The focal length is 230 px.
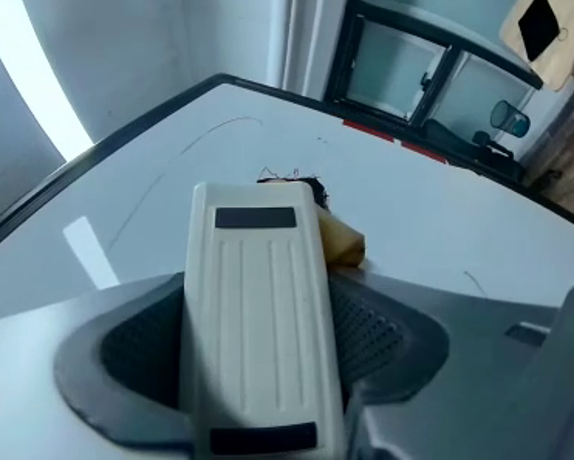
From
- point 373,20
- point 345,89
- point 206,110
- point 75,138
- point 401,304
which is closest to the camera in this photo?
point 401,304

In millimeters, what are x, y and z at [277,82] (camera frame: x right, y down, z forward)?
(-33, -871, 1213)

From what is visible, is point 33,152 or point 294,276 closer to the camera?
point 294,276

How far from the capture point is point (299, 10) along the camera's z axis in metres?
0.936

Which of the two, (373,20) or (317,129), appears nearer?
(317,129)

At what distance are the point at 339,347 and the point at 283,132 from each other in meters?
0.171

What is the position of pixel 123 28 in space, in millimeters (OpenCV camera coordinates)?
(-1149, -1373, 983)

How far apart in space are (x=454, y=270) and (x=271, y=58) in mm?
1361

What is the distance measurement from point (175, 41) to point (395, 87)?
6.491 feet

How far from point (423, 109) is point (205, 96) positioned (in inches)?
85.22

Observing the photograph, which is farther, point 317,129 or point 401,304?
point 317,129

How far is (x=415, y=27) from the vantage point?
1193mm

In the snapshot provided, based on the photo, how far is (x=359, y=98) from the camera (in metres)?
1.885

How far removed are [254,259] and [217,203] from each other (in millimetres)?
27

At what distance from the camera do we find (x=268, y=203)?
9.5 centimetres

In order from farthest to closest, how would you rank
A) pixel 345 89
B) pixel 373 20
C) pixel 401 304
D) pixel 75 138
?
pixel 345 89 → pixel 373 20 → pixel 75 138 → pixel 401 304

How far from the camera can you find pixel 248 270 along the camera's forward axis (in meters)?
0.086

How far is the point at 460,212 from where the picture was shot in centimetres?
17.9

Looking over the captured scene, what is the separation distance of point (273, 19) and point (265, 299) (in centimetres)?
134.1

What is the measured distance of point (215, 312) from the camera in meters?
0.082

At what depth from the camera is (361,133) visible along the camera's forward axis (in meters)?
0.218

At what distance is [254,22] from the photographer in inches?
45.07

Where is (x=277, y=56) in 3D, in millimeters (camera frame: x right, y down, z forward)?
(-22, -947, 1059)
